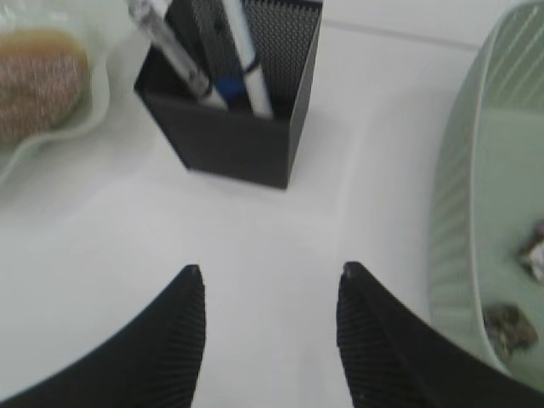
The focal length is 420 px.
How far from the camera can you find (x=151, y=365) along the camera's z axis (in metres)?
0.07

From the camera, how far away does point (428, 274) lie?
0.25 m

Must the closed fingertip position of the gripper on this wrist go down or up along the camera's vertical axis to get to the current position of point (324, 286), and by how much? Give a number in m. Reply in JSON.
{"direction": "down", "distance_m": 0.036}

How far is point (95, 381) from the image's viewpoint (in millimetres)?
66

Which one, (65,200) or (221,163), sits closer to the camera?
(221,163)

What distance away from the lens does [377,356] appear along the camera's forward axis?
0.09 m

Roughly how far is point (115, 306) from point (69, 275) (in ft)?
0.12

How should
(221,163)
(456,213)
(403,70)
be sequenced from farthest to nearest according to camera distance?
(403,70) > (221,163) > (456,213)

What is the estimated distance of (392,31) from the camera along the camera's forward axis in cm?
32.1

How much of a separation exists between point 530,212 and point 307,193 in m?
0.14

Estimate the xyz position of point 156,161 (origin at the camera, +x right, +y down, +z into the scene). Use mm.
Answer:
(-81, -19, 290)

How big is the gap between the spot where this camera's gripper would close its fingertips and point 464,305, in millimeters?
104

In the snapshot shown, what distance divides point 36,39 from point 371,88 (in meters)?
0.22

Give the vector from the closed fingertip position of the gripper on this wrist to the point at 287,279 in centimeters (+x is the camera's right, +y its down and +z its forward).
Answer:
(1.0, 3.2, 14.1)

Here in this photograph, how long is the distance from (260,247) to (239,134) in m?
0.09

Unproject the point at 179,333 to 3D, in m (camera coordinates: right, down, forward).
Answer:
(-0.020, 0.031, 0.090)

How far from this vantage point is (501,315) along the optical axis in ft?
0.80

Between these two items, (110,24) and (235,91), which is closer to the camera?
(235,91)

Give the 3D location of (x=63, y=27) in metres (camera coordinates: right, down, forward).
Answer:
(-0.162, -0.124, 0.325)

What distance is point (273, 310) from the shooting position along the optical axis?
0.840 ft

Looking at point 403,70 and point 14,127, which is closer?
point 14,127

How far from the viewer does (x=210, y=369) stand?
247 millimetres

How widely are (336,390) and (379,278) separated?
7.0cm

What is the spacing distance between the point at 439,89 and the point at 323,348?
0.645ft

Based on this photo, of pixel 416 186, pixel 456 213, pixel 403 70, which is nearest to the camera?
pixel 456 213

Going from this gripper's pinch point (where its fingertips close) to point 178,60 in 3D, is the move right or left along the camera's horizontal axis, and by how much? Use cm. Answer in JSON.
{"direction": "left", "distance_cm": 4.2}

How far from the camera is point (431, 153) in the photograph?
28.7 cm
